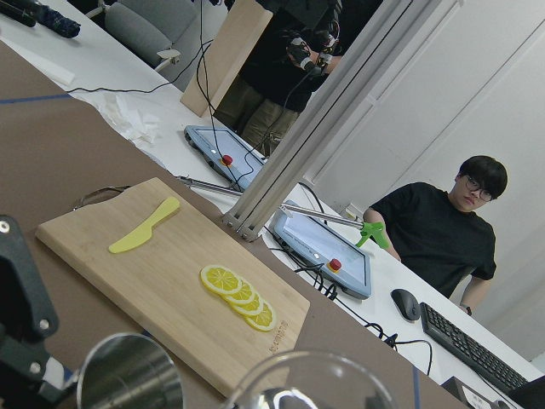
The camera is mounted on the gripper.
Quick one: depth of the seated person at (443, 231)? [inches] The depth is 69.4 in.
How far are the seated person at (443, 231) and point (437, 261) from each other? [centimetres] About 13.8 cm apart.
